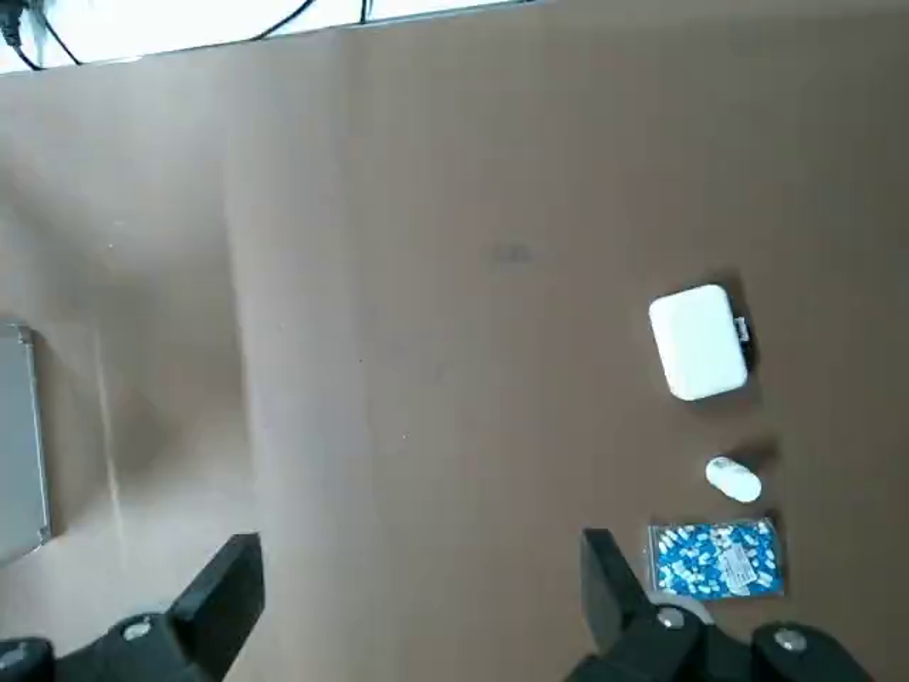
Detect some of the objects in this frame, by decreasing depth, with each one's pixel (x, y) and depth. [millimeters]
- gray metal box: [24, 515]; 578 mm
- blue and white capsule packet: [740, 557]; 575 mm
- small white bottle: [733, 479]; 537 mm

